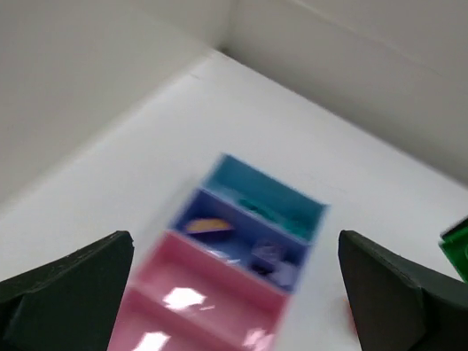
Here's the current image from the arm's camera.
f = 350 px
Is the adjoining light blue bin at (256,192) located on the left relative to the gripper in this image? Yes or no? No.
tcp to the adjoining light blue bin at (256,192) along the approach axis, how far 24.8 centimeters.
